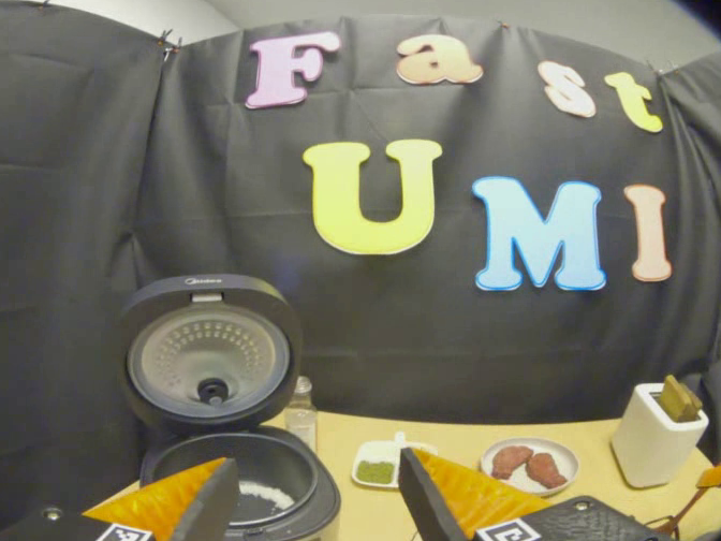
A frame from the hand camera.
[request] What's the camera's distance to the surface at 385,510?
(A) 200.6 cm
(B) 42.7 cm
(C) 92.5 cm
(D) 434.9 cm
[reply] (B) 42.7 cm
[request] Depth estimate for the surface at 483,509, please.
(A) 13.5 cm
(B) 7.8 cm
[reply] (B) 7.8 cm
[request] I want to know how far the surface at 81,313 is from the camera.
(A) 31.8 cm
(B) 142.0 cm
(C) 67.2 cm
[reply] (C) 67.2 cm
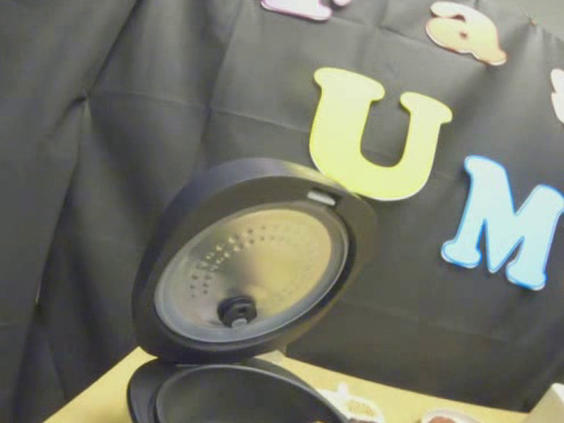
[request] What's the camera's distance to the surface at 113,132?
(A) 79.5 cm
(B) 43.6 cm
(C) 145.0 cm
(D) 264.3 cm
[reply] (A) 79.5 cm
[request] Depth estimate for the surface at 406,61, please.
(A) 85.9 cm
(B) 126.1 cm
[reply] (A) 85.9 cm
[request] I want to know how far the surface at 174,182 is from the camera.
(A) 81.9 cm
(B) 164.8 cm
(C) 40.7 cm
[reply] (A) 81.9 cm
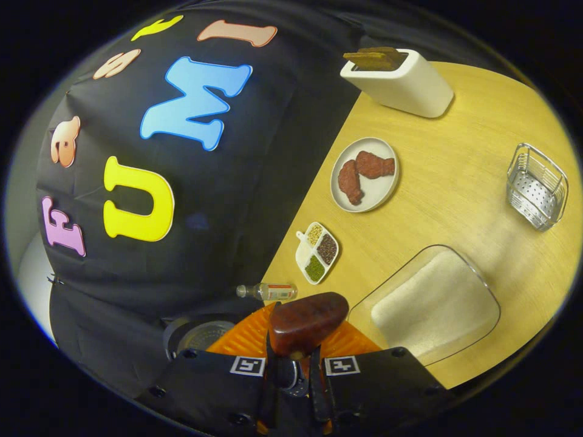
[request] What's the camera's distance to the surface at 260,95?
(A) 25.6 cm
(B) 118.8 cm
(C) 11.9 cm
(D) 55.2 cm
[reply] (D) 55.2 cm
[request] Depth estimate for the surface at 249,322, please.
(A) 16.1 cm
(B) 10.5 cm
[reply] (B) 10.5 cm
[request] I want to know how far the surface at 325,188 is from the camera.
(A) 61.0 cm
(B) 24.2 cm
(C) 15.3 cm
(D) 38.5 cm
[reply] (A) 61.0 cm
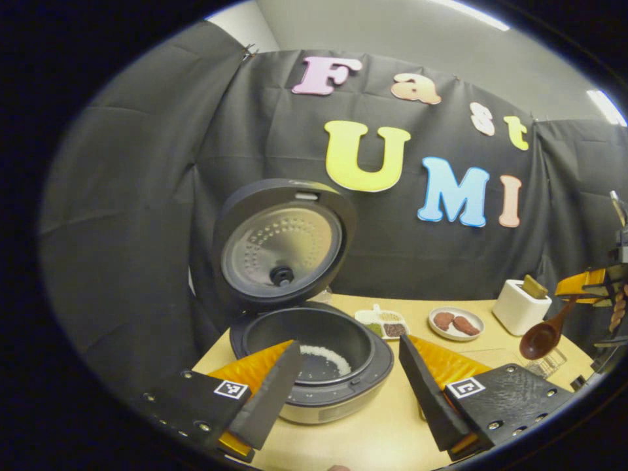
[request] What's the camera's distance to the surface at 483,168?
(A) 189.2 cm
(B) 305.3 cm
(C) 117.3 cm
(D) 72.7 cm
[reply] (D) 72.7 cm
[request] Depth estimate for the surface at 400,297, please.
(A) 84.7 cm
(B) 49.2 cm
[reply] (A) 84.7 cm
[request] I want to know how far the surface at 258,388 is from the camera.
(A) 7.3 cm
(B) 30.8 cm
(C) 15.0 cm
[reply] (A) 7.3 cm
